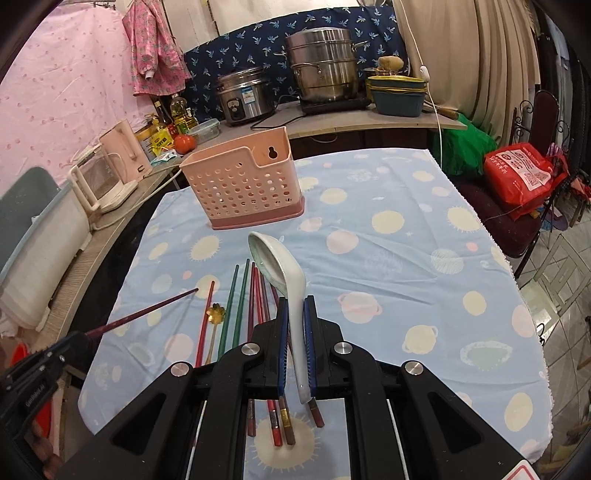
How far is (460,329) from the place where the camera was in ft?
0.643

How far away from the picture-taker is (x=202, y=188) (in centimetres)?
36.3

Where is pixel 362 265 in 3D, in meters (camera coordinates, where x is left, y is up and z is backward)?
(-0.084, -0.022, -0.290)

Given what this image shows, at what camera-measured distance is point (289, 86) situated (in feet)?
3.358

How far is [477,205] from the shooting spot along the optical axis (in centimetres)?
69.1

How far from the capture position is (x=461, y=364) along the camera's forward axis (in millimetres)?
169

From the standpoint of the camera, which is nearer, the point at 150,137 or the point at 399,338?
the point at 399,338

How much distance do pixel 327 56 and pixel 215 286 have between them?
842mm

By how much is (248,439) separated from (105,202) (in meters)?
0.761

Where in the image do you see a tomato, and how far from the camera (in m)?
(184, 143), 0.787 m

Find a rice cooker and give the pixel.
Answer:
(246, 98)

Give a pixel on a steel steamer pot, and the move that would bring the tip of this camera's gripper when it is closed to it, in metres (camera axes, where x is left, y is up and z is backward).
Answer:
(323, 68), offset (-0.096, 0.696, -0.518)

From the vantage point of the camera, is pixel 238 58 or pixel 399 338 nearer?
pixel 399 338

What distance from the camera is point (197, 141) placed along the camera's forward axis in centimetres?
84.0

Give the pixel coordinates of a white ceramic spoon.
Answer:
(275, 266)

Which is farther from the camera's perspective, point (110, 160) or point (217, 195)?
point (110, 160)

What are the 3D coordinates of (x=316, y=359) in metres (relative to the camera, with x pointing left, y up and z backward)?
(-0.006, -0.038, -0.072)

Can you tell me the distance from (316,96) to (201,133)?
49.8 cm

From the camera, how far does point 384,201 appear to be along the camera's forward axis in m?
0.372

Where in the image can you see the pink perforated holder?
[242, 187]

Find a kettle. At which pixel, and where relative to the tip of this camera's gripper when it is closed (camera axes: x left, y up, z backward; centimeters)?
[126, 148], offset (59.2, 38.2, -44.0)

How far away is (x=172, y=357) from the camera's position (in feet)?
0.819

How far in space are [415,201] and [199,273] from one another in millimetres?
385
